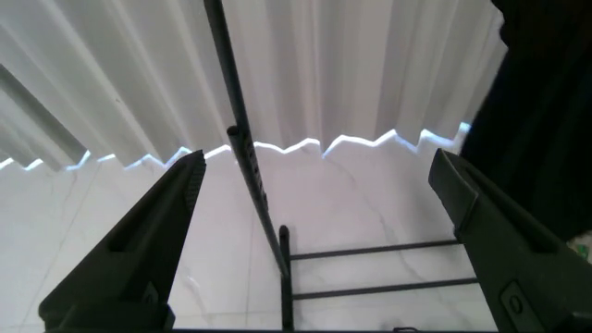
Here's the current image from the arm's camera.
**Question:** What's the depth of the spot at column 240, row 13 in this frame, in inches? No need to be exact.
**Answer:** 36 in.

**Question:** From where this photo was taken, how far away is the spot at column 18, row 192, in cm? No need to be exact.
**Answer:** 131 cm.

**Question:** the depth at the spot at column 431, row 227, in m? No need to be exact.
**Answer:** 1.12 m.

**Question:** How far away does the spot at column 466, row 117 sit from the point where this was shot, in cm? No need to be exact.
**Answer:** 128 cm.

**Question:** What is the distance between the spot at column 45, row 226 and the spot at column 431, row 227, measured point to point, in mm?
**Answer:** 1514 mm.

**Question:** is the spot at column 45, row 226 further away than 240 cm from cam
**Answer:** No.

